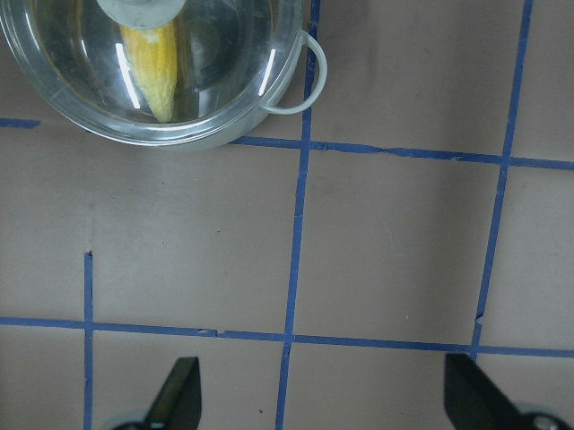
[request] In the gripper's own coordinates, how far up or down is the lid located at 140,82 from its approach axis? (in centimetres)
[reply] Move 15.6 cm up.
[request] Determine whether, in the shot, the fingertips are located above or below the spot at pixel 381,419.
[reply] The fingertips appear above the spot at pixel 381,419 in the shot.
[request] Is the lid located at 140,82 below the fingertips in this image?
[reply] No.
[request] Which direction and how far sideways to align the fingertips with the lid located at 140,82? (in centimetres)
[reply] Probably 14.9 cm left.
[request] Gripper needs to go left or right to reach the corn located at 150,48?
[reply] Confirmed: left.
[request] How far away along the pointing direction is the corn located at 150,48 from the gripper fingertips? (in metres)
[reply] Around 0.225 m to go.
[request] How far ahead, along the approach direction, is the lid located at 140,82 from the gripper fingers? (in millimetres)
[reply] That'd be 234 mm.
